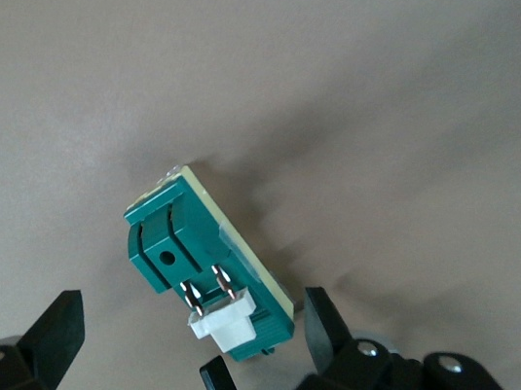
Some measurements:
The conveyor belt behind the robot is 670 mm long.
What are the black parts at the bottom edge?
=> gripper fingers
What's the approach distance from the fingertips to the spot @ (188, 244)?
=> 3.4 centimeters
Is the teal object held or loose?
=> loose, lying on the surface
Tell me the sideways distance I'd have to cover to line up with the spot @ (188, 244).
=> left 0.5 centimeters
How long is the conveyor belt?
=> The conveyor belt is 670 mm long.
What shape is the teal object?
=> boxy, roughly rectangular
